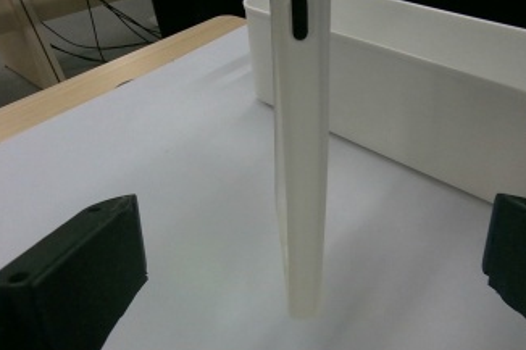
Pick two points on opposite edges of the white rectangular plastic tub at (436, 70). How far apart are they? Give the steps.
Physical size ≈ 12.8 cm
Edge pixels: (439, 177), (476, 20)
Size in the image = √((476 - 439)² + (177 - 20)²) = 161 px
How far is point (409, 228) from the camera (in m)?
0.252
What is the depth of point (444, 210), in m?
0.264
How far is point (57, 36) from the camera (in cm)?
181.4
